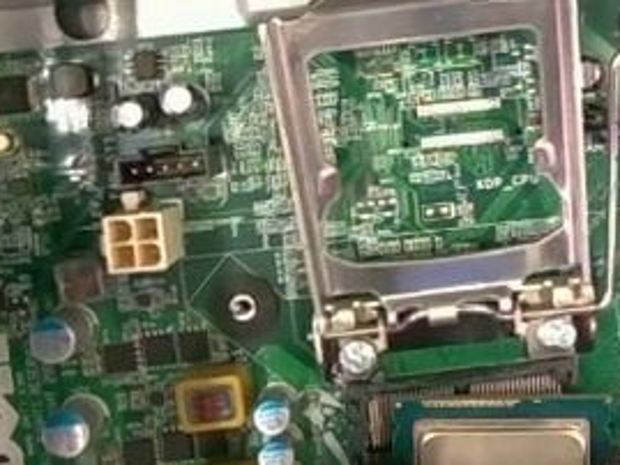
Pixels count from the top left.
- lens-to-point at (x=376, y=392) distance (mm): 169
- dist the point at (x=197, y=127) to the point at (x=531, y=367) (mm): 74
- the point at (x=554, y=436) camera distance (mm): 156
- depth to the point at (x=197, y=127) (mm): 167
